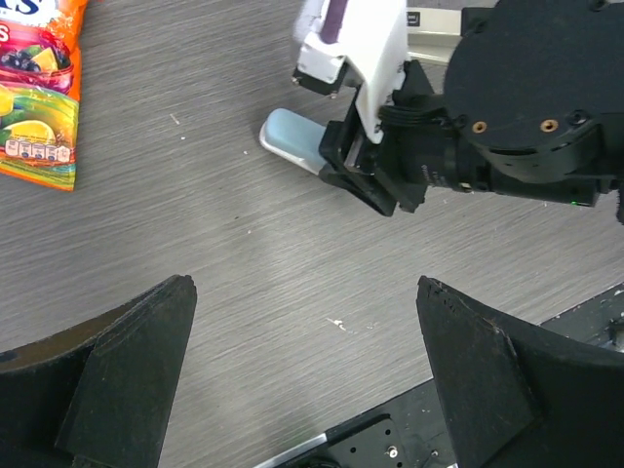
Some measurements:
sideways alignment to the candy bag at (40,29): left: 198 mm
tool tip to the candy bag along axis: 219 mm
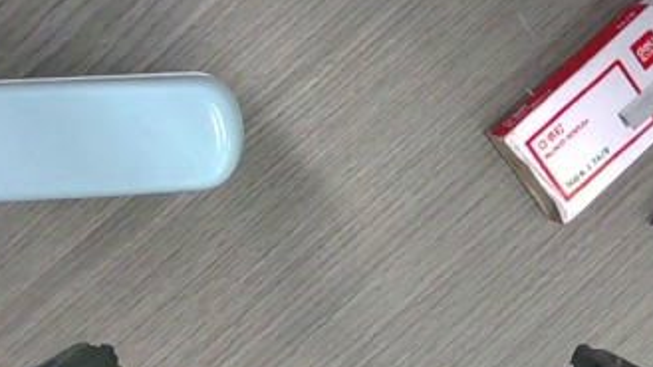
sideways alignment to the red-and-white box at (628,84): right: 94 mm
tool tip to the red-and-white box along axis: 130 mm
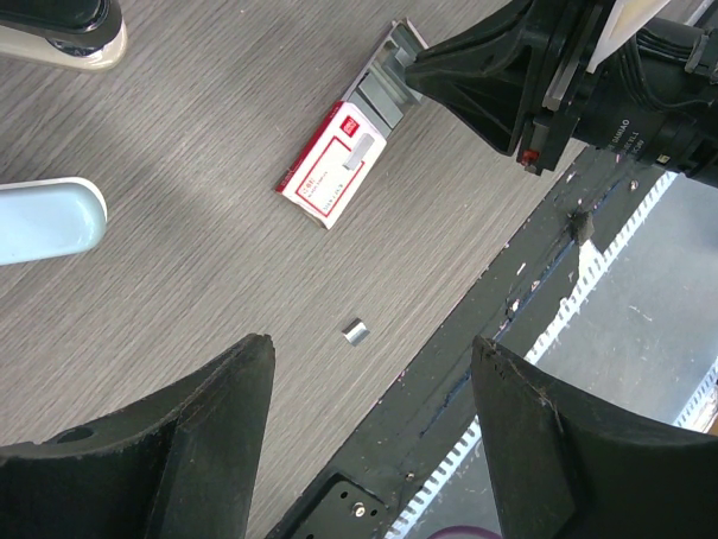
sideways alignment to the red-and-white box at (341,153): left: 20 mm
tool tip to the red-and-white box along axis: 162 mm
